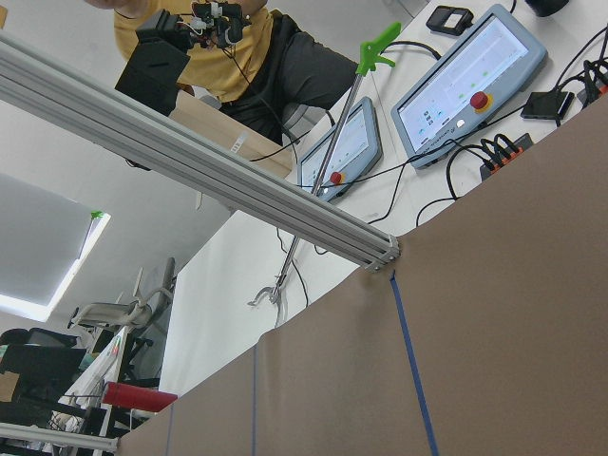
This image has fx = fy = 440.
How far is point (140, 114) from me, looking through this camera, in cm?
48.7 centimetres.

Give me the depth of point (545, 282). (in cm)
49.6 centimetres.

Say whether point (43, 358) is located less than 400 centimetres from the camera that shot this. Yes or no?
Yes.

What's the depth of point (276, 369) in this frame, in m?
0.850 metres.

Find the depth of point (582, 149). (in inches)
20.5 inches.

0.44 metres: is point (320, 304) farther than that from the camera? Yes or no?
Yes.

